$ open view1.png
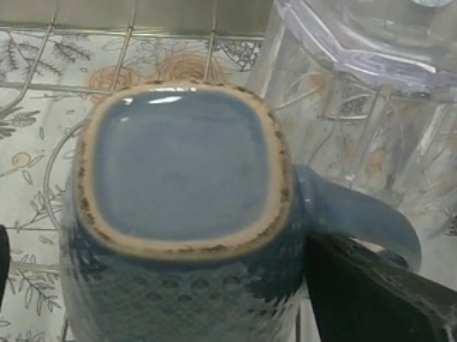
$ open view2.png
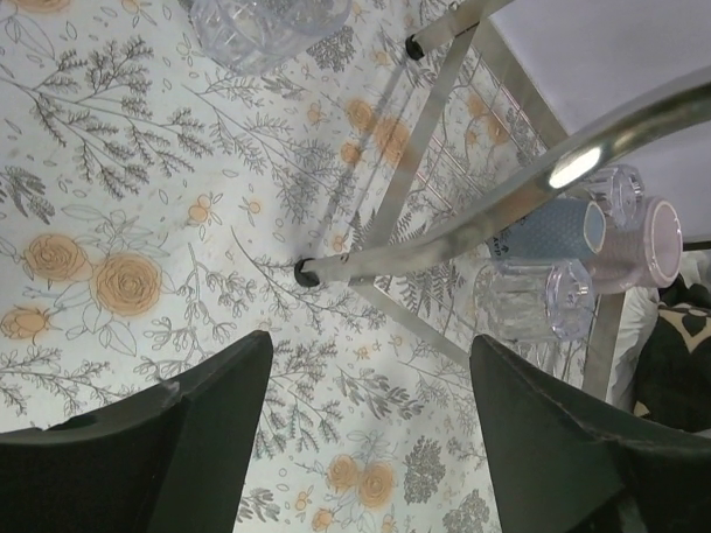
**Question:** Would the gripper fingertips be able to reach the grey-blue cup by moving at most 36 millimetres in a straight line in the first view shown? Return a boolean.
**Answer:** false

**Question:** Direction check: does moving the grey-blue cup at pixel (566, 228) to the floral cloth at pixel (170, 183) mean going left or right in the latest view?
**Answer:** left

